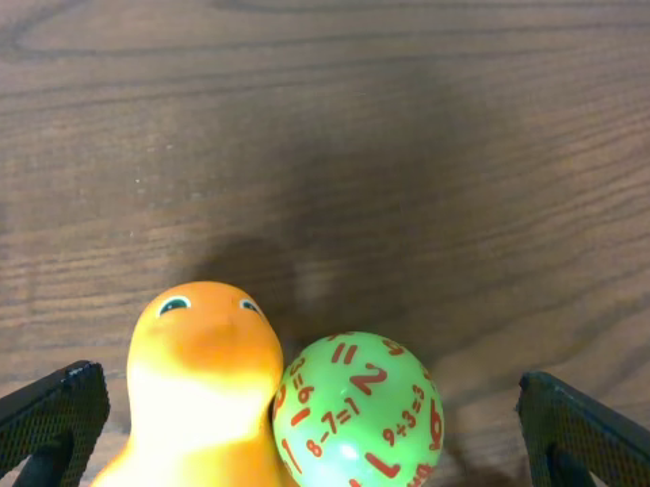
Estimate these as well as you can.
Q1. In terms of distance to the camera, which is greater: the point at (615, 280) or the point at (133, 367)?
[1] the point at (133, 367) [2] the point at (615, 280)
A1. [2]

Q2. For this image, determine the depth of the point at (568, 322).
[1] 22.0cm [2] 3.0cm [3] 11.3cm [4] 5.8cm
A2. [1]

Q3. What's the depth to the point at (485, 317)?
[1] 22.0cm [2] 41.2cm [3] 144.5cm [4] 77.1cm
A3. [1]

